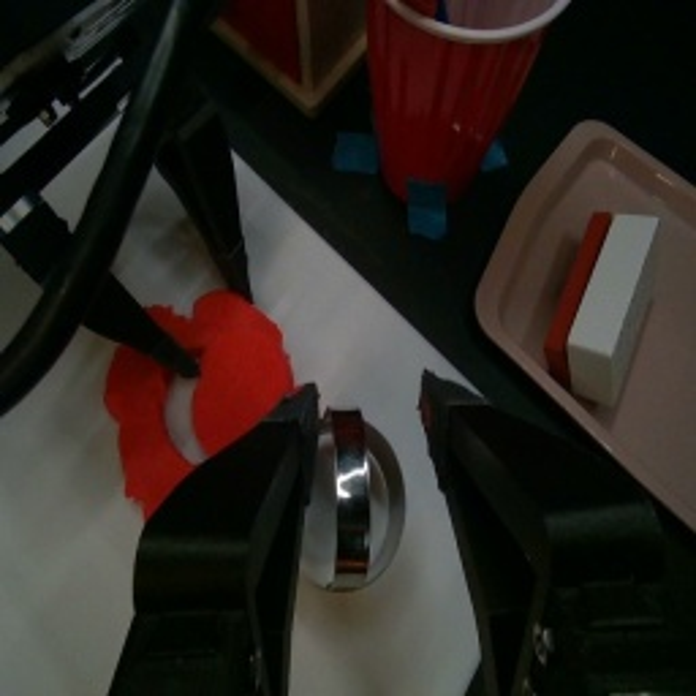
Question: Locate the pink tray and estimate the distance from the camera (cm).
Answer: (545, 205), 27 centimeters

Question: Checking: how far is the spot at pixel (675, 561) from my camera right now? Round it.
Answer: 21 centimeters

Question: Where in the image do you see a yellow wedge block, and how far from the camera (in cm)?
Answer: No yellow wedge block visible

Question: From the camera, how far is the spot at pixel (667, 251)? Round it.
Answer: 26 centimeters

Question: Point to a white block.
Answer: (613, 286)

